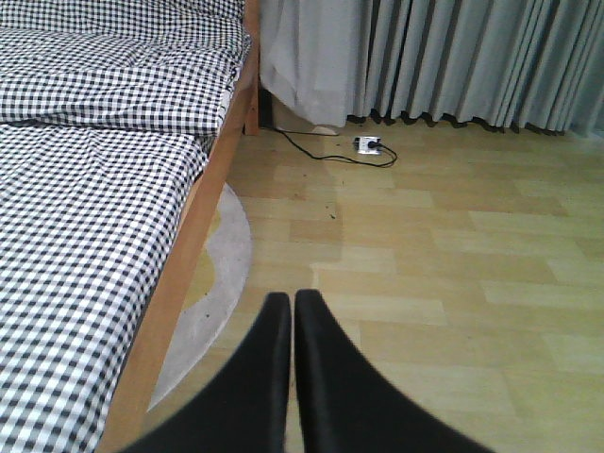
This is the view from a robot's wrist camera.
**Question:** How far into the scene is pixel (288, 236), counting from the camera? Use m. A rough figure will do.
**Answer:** Roughly 1.60 metres.

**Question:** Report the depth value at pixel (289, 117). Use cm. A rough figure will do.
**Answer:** Roughly 222 centimetres.

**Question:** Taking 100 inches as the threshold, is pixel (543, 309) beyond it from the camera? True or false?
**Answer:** False.

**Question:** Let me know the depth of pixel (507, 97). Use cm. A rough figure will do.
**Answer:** Roughly 224 centimetres.

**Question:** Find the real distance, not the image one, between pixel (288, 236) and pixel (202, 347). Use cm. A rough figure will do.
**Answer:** Roughly 53 centimetres.

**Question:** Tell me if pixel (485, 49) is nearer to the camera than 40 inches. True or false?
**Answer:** False.

